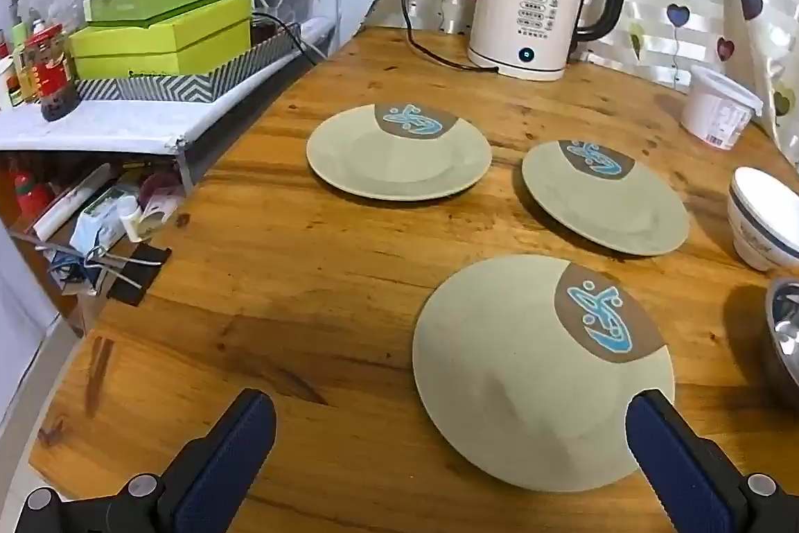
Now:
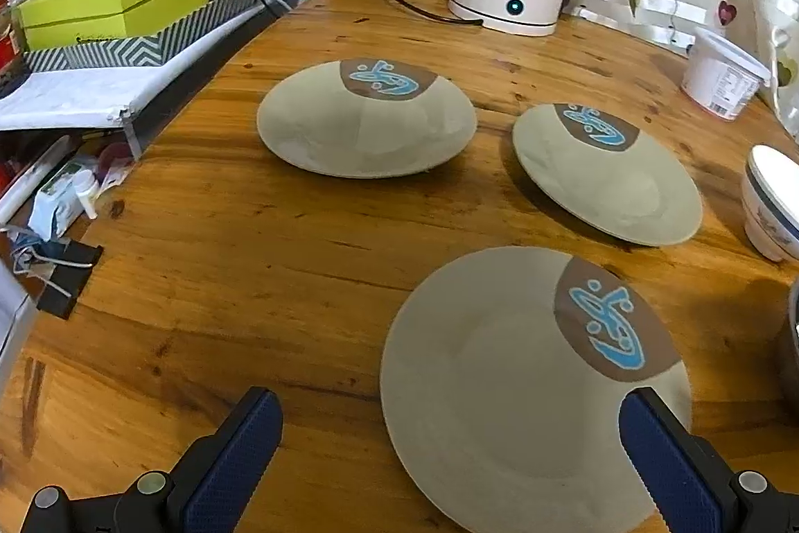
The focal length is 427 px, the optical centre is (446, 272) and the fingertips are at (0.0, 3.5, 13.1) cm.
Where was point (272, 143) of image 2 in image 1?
[320, 171]
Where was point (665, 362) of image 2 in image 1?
[651, 347]
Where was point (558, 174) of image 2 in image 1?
[561, 199]
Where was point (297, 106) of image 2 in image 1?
[339, 142]
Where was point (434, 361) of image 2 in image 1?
[455, 340]
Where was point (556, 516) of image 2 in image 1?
[560, 464]
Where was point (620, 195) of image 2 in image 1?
[616, 215]
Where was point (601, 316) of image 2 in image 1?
[594, 310]
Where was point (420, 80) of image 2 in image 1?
[444, 122]
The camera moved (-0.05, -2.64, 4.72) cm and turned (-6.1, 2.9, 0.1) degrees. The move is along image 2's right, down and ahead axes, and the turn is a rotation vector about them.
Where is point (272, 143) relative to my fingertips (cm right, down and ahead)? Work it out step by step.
In image 1: (320, 171)
Lens distortion: too large to triangulate
Depth ≈ 23.7 cm
Right of the camera ≈ -10.6 cm
Down from the camera ≈ -7.9 cm
From the fingertips = (right, down, depth) - fingertips = (-10.6, -7.9, 23.7) - (0.0, 3.5, 13.1) = (-10.6, -11.4, 10.6) cm
Would the fingertips close on that exact spot? no
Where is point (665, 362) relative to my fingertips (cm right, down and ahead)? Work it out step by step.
In image 1: (651, 347)
Lens distortion: large, but it has little effect on this depth
Corrected for the turn = (651, 347) rotated by (6.1, -2.9, -0.1) degrees = (623, 299)
Shift in y = 299 - 362 = -63 px
Pixels from centre = 299 - 272 = 27 px
Depth = (focal length × move down - pixels from centre × move ahead) / shift = (427 × (-2.64) - 27 × 4.72) / (-63) = (-1127.28 - 127.44) / (-63) = -1254.72 / (-63) = 19.9 cm
Right of the camera ≈ 11.5 cm
Down from the camera ≈ 4.7 cm
From the fingertips = (right, down, depth) - fingertips = (11.5, 4.7, 19.9) - (0.0, 3.5, 13.1) = (11.5, 1.2, 6.8) cm
Would the fingertips close on that exact spot? no
